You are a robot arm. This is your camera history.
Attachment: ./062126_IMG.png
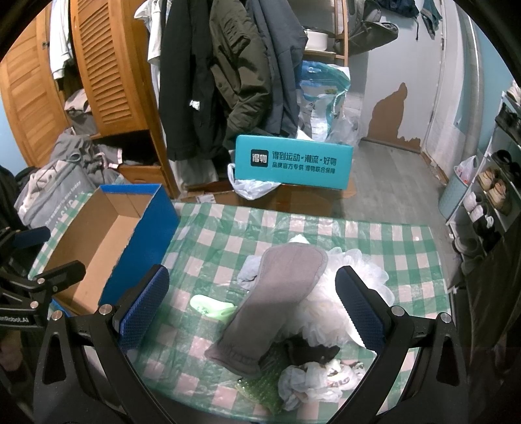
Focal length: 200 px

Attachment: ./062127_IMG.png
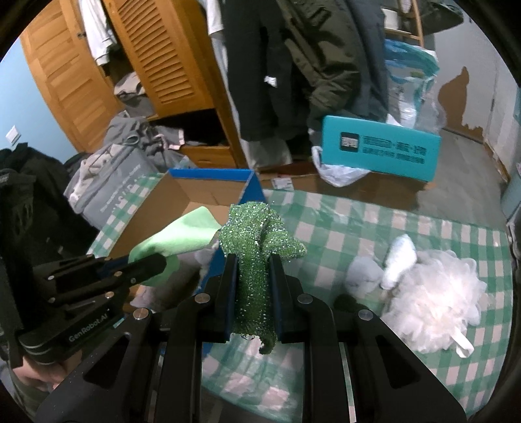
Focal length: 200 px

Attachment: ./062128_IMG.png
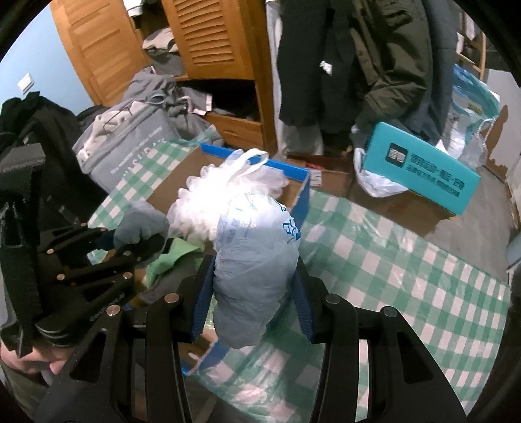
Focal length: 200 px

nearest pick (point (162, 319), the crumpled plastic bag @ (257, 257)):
Point (162, 319).
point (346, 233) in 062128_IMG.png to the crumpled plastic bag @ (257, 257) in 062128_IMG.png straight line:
0.262 m.
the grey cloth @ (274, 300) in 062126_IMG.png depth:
0.221 m.
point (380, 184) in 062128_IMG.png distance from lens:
0.434 m.
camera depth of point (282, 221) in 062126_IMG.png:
0.413 m.
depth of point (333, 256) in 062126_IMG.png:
0.259 m.
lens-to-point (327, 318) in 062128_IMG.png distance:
0.067 m.
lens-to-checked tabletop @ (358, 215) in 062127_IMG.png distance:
0.335 m.
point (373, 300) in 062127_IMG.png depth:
0.253 m.
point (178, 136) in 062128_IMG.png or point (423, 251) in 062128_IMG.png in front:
Point (423, 251) in 062128_IMG.png.
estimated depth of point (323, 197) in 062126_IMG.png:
0.629 m.
